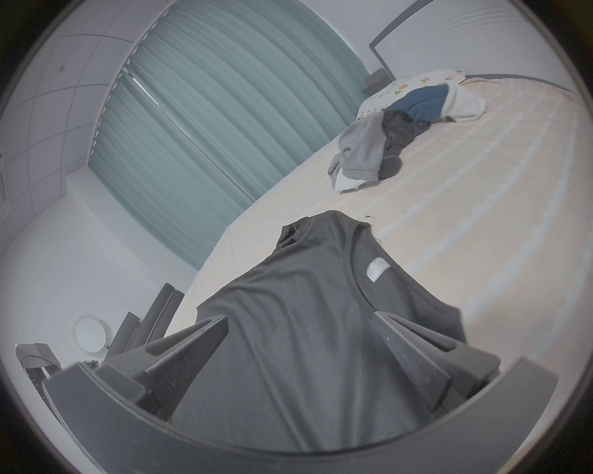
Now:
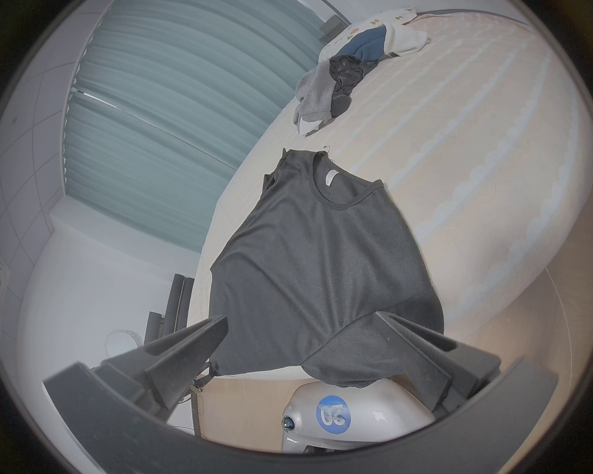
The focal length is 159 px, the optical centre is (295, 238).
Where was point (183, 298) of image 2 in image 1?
[166, 311]
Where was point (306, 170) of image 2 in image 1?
[341, 243]
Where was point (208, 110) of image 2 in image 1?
[242, 135]
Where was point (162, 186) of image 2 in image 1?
[178, 195]
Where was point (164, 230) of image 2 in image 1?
[167, 237]
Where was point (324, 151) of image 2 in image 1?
[367, 223]
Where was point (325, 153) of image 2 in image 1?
[368, 225]
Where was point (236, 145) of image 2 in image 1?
[259, 176]
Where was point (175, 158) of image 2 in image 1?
[198, 172]
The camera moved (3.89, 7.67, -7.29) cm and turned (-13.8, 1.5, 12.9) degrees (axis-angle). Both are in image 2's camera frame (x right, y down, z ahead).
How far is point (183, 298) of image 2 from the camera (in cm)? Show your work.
Same point in image 1: (166, 311)
Lens distortion: too large to triangulate
Depth by eye ≈ 186.9 cm
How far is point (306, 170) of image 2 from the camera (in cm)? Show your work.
Same point in image 1: (341, 243)
Lens distortion: small
Corrected for the turn = (341, 243) rotated by (13.8, -1.5, -12.9) degrees = (333, 194)
Parallax in x = 333 - 306 = 27 px
Pixels from centre = 333 - 295 = 38 px
Depth = (focal length × move right - pixels from centre × move ahead) / parallax = (159 × 3.89 - 38 × (-7.29)) / 27 = (618.51 - (-277.02)) / 27 = 895.53 / 27 = 33.2 cm
